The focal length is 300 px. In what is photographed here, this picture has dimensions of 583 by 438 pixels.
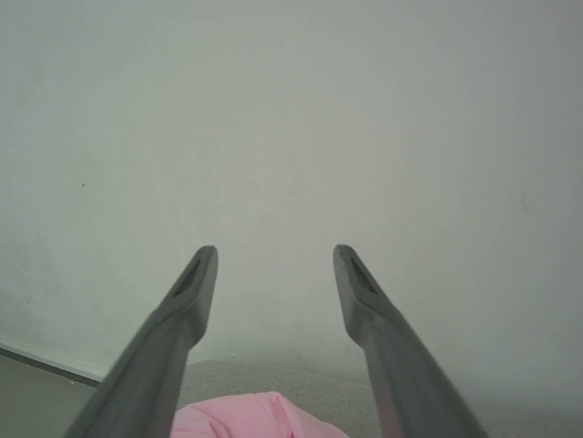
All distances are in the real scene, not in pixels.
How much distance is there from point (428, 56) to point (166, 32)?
0.326 meters

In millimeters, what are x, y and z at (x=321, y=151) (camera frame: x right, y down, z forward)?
(37, -85, 383)

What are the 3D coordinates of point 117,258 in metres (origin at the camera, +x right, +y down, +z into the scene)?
(-0.351, 0.081, 0.595)

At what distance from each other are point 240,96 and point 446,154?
0.858 feet

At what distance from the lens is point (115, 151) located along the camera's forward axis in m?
0.487

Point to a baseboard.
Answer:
[4,345]

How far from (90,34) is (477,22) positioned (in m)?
0.500

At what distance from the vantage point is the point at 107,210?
54.9 cm

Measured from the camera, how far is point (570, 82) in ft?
0.915

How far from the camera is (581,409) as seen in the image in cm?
41.1

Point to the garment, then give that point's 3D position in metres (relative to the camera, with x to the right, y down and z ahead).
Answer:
[257, 417], at (-0.033, 0.190, 0.289)

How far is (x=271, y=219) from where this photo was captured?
1.467ft

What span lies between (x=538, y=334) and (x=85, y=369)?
102.1cm

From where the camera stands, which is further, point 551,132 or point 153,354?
point 551,132

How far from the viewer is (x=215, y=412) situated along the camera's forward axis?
0.302 metres

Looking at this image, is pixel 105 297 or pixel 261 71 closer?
pixel 261 71

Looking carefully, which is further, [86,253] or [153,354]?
[86,253]

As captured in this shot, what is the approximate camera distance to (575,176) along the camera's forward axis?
1.015 ft

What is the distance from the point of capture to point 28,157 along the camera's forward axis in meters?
0.562
